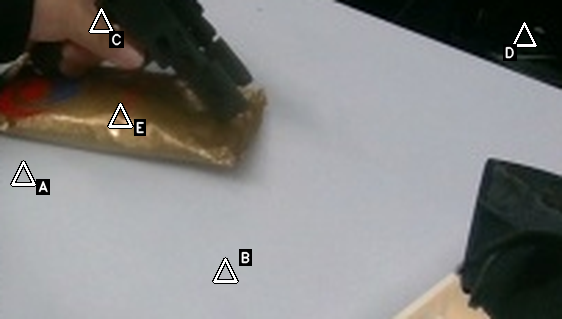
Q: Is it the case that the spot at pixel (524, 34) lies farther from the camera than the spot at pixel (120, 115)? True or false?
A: True
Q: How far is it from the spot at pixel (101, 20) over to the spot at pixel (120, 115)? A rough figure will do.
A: ~6 centimetres
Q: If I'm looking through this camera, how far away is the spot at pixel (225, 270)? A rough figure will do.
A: ~32 centimetres
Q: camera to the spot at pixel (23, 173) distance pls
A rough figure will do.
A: ~36 centimetres
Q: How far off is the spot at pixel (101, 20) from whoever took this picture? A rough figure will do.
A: ~39 centimetres
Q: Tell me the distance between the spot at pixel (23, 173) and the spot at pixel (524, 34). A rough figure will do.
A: ~205 centimetres
